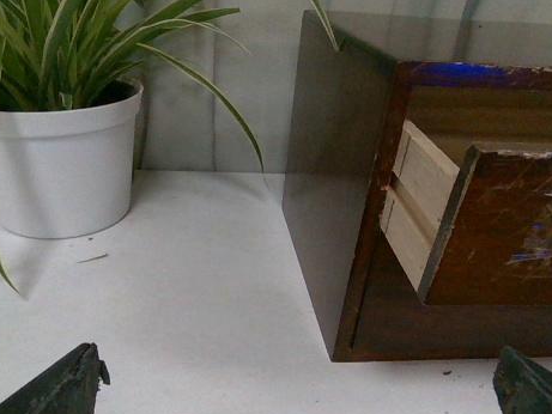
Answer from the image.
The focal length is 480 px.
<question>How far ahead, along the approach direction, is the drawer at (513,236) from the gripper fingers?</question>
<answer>10.7 centimetres</answer>
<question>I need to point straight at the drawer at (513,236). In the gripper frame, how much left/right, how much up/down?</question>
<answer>10.4 centimetres right, then 2.2 centimetres down</answer>
